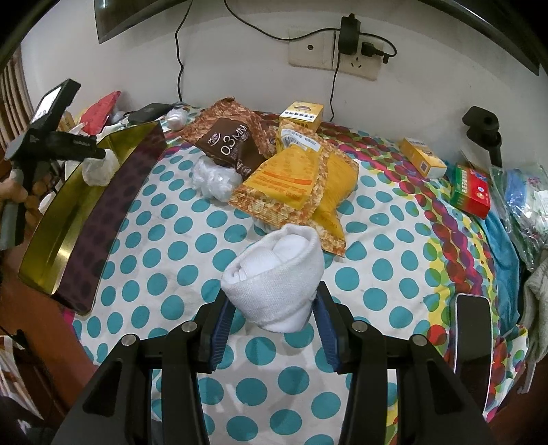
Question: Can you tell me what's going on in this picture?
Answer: A black gripper holds a crumpled white item over a table with a dotted cover, with snack bags, small boxes and a phone on it, while another gripper at the left holds something white over an open bin.

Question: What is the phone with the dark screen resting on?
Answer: It is lying on the table's patterned cover.

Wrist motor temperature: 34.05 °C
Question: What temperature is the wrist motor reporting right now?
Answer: The wrist motor is reporting 34.05 °C.

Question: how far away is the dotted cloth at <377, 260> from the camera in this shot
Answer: approximately 19.3 centimeters

